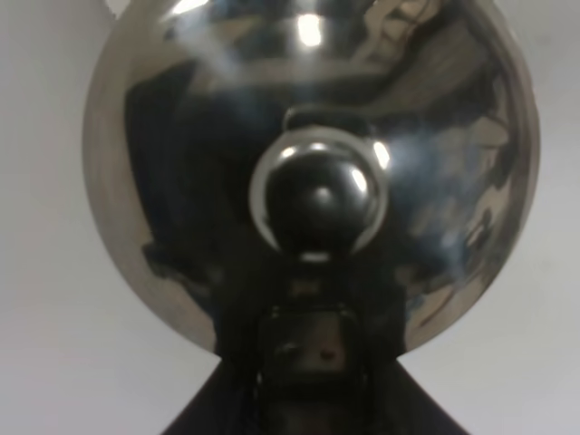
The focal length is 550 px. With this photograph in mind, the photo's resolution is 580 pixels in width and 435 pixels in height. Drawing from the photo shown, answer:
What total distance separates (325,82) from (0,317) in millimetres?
239

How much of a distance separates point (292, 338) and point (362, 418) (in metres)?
0.024

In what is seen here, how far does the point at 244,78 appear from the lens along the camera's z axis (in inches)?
3.90

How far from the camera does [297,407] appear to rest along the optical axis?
3.52 inches

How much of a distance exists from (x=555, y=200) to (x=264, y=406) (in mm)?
183

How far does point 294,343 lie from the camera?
0.105 m

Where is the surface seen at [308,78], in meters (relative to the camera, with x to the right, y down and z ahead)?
(0.002, -0.025, 0.098)

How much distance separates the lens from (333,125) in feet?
0.329

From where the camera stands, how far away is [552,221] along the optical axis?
0.235 meters

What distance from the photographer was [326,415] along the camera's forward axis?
8.8cm

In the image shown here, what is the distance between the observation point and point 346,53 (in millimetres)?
99

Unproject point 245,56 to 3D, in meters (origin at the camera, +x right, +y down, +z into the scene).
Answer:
(-0.009, -0.029, 0.099)

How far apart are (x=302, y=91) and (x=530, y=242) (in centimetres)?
18.3

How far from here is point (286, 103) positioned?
9.9cm

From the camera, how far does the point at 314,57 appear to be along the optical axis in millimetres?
97

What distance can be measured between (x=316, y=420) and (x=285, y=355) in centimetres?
1.9

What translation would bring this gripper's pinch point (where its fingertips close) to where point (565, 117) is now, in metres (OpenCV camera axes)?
(0.096, -0.068, 0.080)

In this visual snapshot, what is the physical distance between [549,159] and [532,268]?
60 mm

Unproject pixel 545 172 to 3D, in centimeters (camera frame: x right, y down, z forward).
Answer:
(10.0, -1.9, 22.2)
